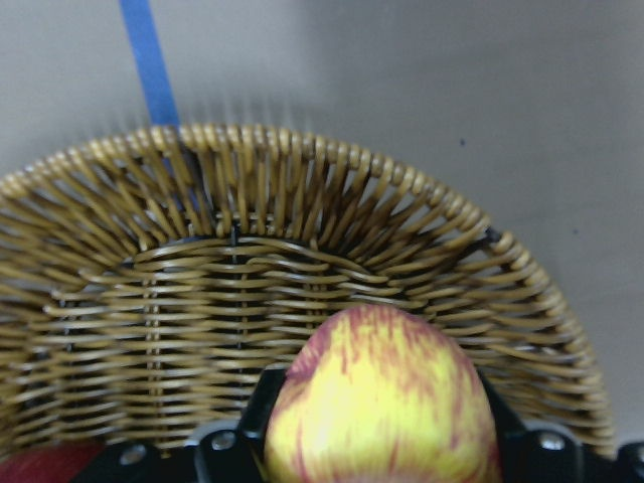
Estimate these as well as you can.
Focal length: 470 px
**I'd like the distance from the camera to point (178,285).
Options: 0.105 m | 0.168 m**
0.168 m

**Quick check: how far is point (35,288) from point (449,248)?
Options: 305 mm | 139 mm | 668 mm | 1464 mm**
139 mm

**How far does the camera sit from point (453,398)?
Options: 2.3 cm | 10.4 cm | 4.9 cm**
10.4 cm

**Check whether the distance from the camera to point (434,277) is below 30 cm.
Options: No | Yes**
Yes

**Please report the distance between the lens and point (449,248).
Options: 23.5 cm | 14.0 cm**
14.0 cm

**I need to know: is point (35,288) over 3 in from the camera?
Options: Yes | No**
Yes

